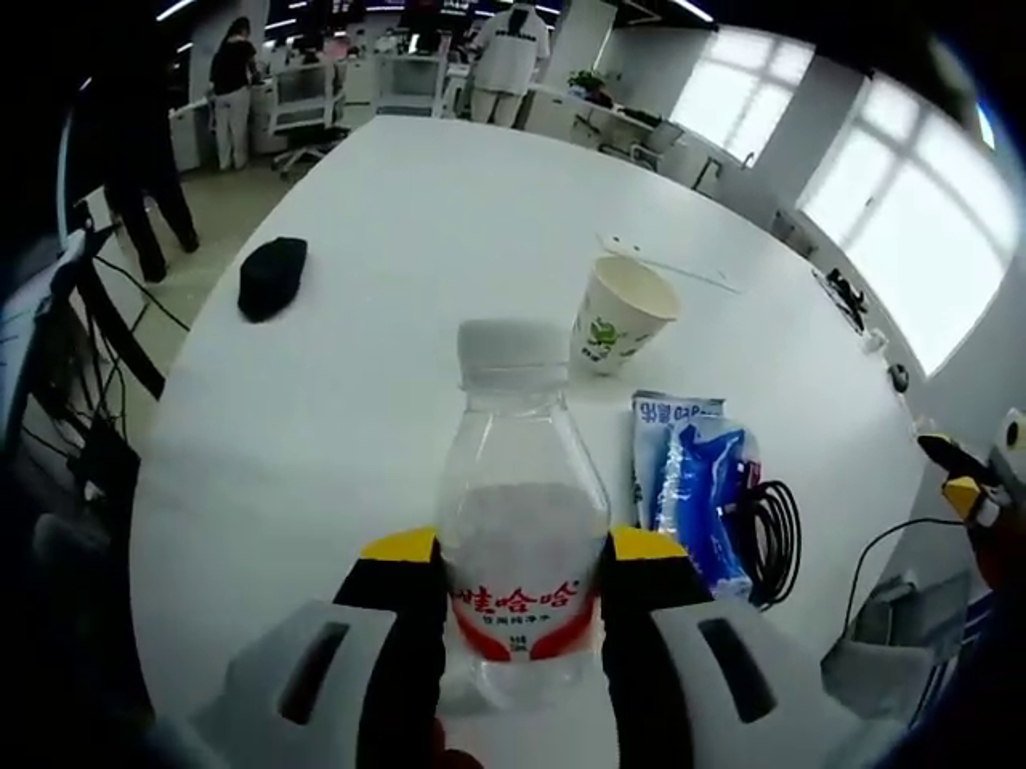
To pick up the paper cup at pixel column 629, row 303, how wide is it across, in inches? Probably around 2.4 in.
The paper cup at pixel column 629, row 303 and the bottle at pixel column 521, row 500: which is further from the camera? That would be the paper cup.
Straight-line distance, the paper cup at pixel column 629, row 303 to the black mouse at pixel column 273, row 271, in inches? They're about 11.1 in apart.
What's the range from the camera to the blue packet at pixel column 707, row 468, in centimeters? The camera is 21.9 cm from the blue packet at pixel column 707, row 468.
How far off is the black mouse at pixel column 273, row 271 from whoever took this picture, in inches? It's 8.4 in away.
